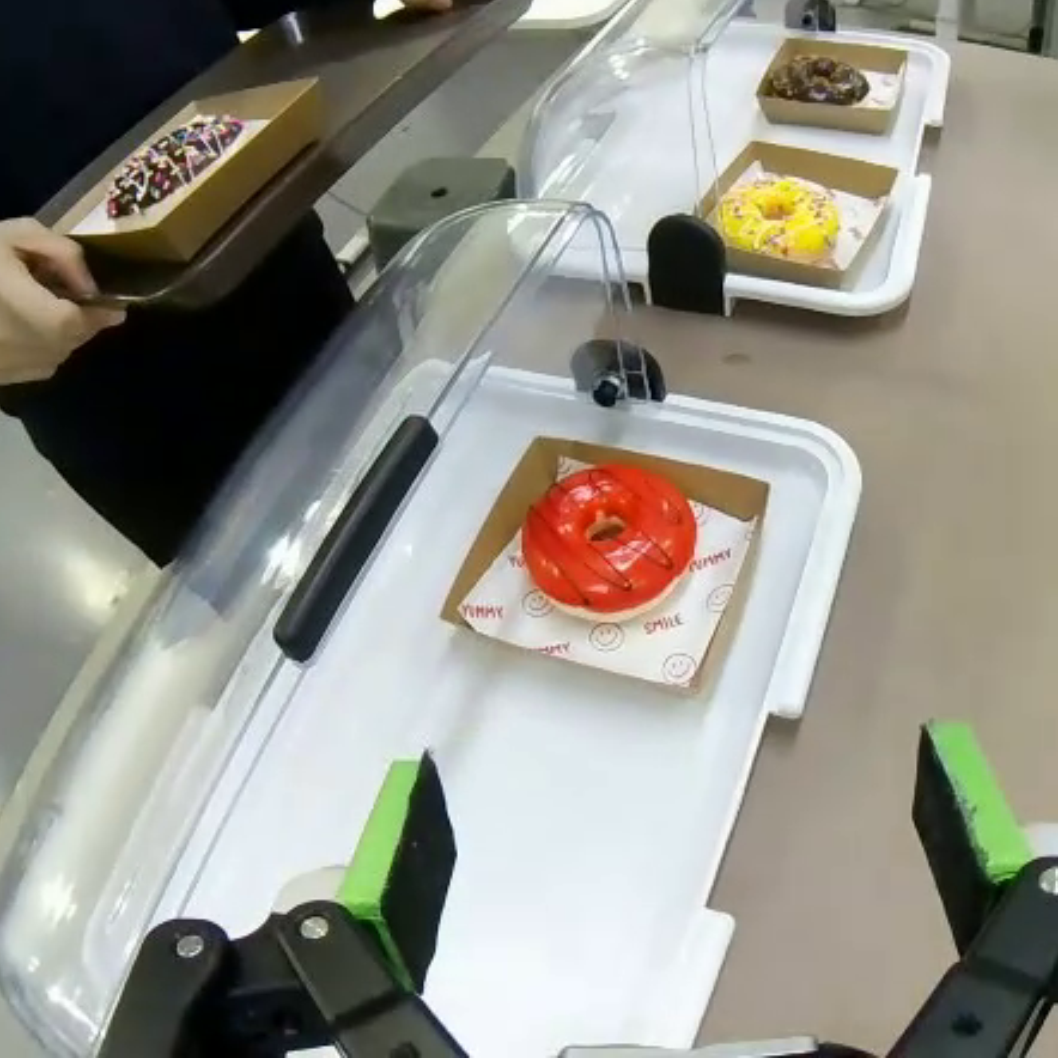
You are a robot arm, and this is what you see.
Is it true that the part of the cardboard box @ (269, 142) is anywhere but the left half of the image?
no
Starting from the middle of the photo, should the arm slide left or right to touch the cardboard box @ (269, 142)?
left
